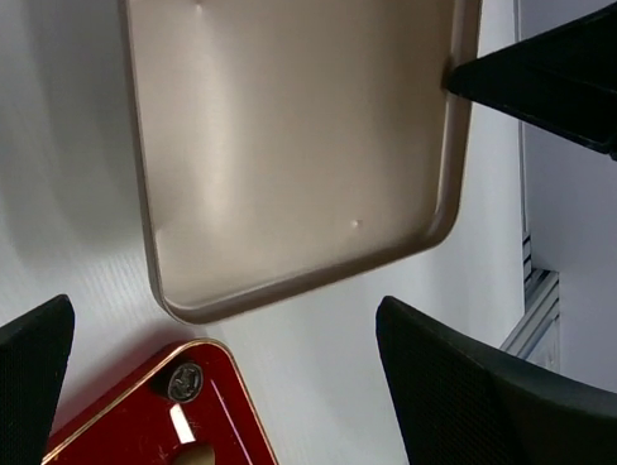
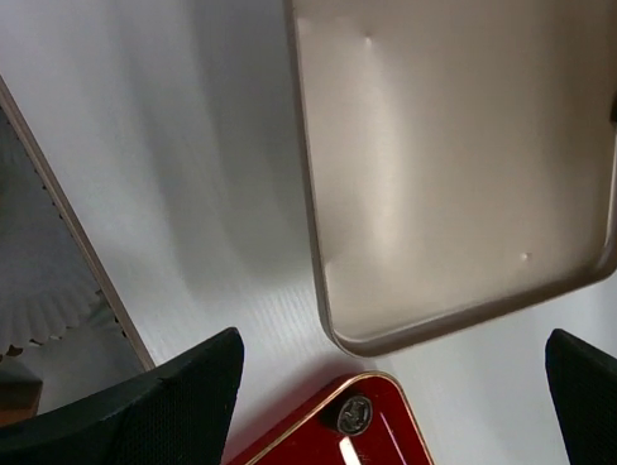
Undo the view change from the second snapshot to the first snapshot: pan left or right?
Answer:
left
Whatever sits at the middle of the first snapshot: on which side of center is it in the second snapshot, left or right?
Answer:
right
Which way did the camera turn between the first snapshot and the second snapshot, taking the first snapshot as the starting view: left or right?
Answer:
left
